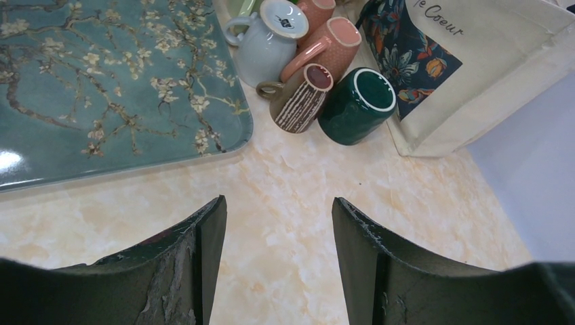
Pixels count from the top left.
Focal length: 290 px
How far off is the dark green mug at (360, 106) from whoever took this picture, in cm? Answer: The dark green mug at (360, 106) sits about 38.1 centimeters away.
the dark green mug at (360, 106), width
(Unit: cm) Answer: I'd put it at 8.1 centimeters.
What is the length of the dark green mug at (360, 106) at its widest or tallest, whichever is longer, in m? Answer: Around 0.114 meters, longest side.
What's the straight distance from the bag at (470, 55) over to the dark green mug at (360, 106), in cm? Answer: Best guess: 15.5 centimeters.
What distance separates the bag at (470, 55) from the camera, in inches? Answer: Around 14.7 inches.
